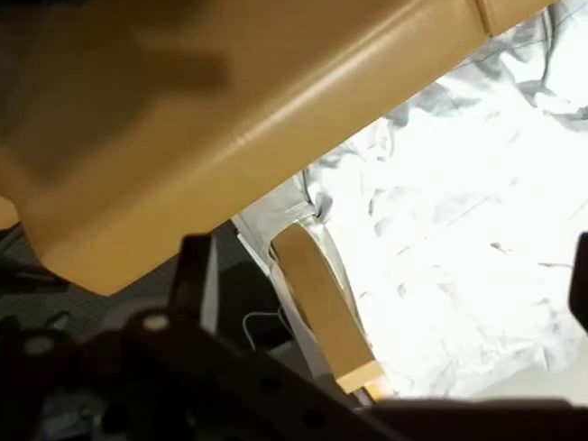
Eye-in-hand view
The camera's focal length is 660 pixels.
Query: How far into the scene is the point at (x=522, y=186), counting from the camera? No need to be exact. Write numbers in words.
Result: One hundred twenty-six centimetres
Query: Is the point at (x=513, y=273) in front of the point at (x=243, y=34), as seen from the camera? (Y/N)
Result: N
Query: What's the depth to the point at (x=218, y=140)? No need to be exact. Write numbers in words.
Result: Seventy-three centimetres
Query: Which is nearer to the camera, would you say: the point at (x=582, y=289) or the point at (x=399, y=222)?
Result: The point at (x=582, y=289)
